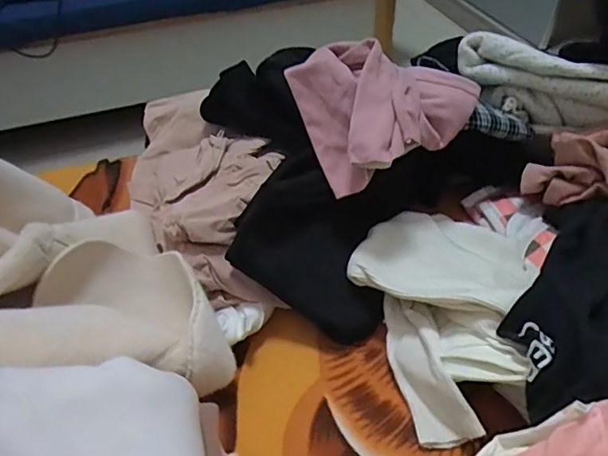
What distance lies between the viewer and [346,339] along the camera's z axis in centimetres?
60.7

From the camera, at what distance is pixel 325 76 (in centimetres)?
56.6

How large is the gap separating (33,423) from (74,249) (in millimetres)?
246

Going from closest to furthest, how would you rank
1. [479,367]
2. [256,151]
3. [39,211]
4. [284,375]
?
[479,367], [284,375], [39,211], [256,151]

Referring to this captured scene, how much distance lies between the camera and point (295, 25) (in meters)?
1.71

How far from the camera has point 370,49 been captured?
0.58 metres

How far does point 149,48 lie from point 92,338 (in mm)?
1307

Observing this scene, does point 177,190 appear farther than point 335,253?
Yes

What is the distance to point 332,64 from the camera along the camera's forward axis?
1.853 feet

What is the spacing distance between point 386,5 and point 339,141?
1.28 m

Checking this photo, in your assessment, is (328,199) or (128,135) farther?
(128,135)

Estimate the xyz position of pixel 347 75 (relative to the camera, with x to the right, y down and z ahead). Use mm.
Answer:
(48, -168, 564)

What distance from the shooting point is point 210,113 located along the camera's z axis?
2.447 feet

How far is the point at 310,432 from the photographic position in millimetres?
518

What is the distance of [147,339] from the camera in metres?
0.48

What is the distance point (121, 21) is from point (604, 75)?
1245 mm

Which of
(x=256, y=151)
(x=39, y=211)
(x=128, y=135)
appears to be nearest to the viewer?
(x=39, y=211)

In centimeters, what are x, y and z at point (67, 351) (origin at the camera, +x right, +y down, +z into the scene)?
(-20.0, 10.4, 43.2)

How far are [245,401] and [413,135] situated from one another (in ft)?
1.10

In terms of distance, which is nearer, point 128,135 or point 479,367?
point 479,367

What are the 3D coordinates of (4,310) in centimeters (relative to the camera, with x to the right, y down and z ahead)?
(-27.0, 7.4, 45.9)

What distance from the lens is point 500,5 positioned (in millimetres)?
1669

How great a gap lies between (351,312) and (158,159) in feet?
1.17
